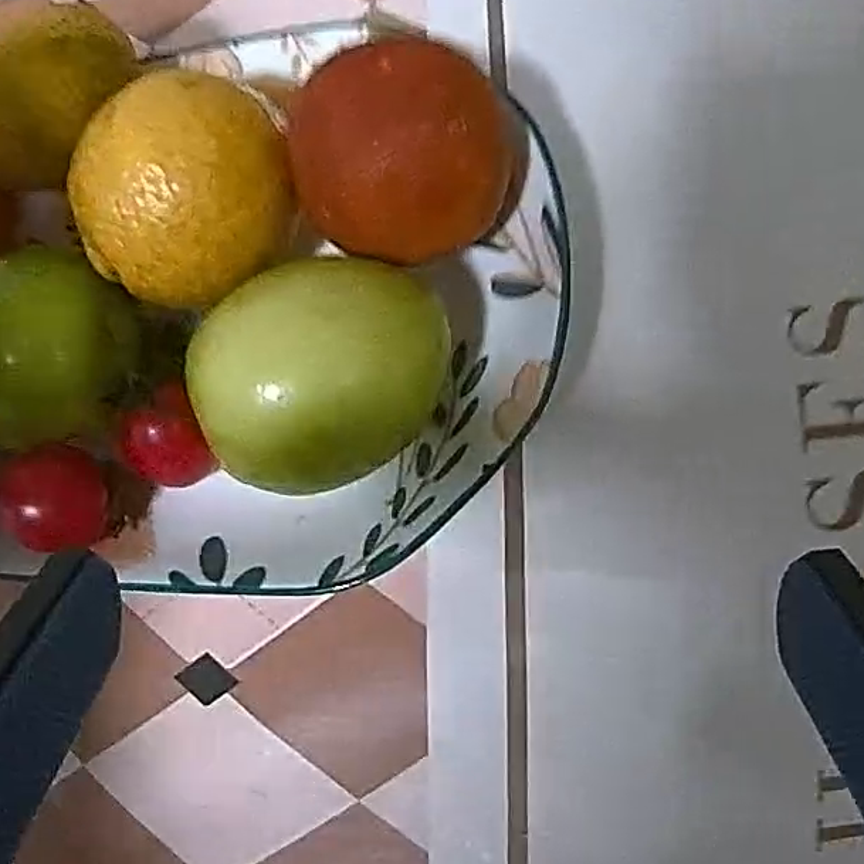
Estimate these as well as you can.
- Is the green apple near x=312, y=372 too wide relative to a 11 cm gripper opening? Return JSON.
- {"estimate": false}
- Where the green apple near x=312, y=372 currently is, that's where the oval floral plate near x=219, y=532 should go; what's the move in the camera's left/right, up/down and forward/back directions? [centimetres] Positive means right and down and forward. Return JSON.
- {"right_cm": 3.0, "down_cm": -4.3, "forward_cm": -3.3}
